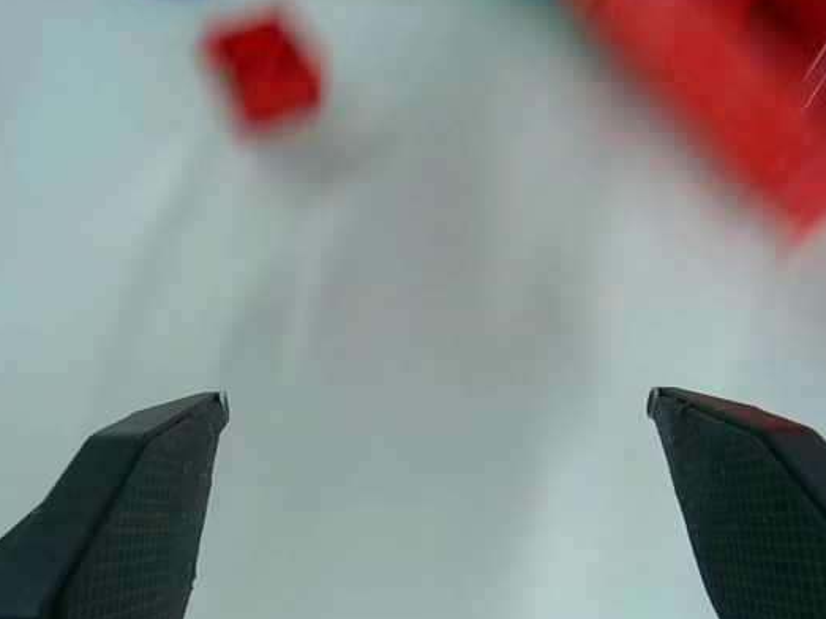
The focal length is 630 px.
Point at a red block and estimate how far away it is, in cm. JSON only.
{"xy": [269, 71], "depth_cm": 20.1}
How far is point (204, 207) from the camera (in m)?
0.203
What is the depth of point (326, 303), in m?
0.190
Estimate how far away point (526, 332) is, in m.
0.187
